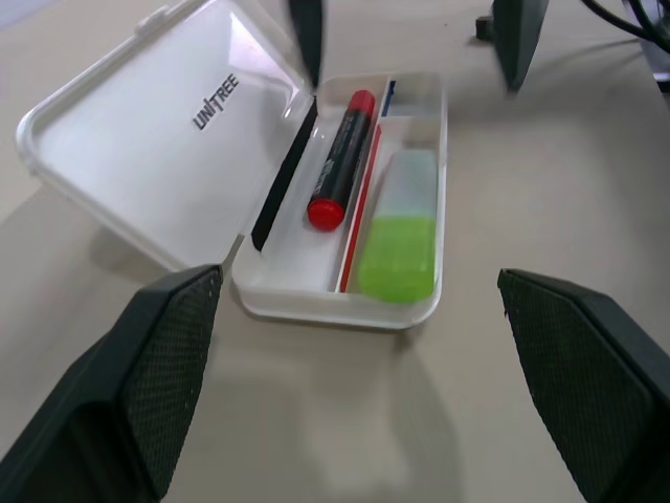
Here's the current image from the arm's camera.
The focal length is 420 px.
Q1. So how far away from us is the spot at pixel 263,327 in this picture? I need it in mm. Reply in plain English.
A1. The spot at pixel 263,327 sits about 167 mm away.

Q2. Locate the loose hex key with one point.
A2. This photo doesn't show any loose hex key.

Q3. Do you see a light-green marker anywhere? Answer yes or no.
A3. yes

Q4. Find the red marker and give the pixel.
A4. 340,157

